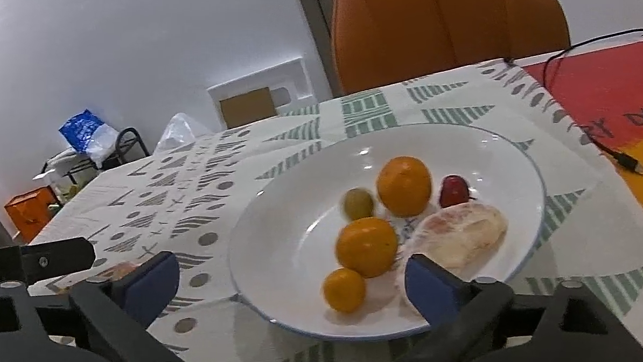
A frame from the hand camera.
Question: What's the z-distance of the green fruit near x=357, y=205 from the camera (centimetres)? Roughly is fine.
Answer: 28

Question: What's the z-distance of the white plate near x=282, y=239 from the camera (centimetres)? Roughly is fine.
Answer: 29

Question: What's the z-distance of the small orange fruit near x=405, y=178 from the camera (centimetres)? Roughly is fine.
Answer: 26

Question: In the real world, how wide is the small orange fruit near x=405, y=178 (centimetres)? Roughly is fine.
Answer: 4

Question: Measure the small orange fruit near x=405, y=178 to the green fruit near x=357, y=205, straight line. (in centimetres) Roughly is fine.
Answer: 4

